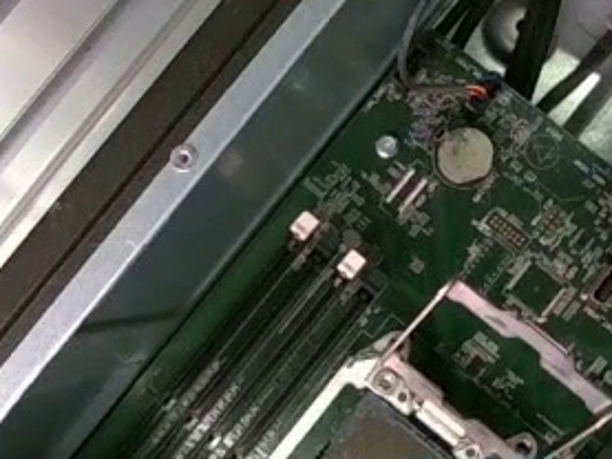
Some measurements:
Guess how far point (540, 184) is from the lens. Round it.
That's 0.30 metres.
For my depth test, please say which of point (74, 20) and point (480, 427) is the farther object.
Point (74, 20), it's more distant.
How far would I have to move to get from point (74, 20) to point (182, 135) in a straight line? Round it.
~0.21 metres
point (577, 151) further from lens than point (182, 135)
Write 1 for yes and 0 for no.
1
